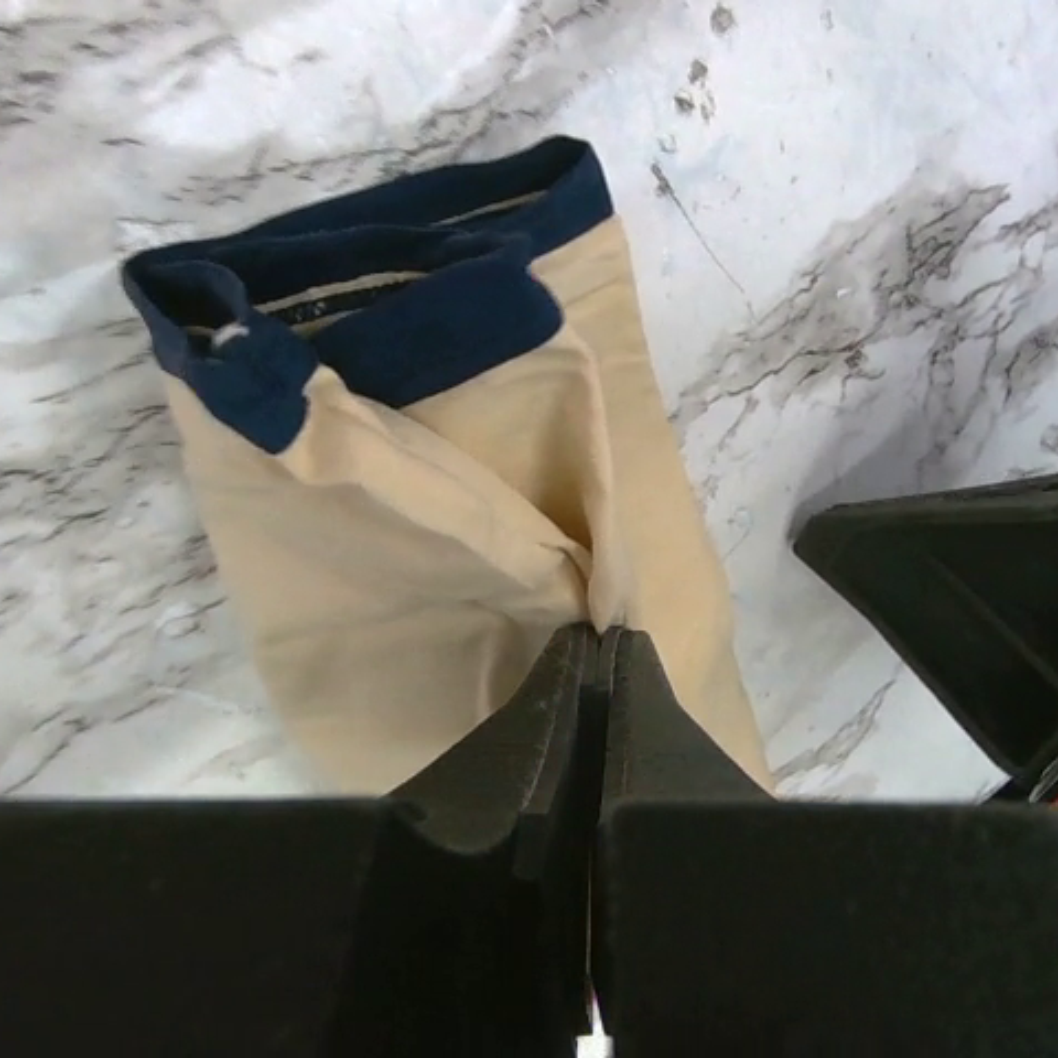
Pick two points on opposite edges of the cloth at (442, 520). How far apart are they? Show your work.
Real span ≈ 9.5 cm
Edge pixels: (226, 584), (677, 451)
Apparent span = √((677 - 226)² + (584 - 451)²) = 470 px
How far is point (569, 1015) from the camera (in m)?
0.076
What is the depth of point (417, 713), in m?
0.163
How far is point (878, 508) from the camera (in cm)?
21.4
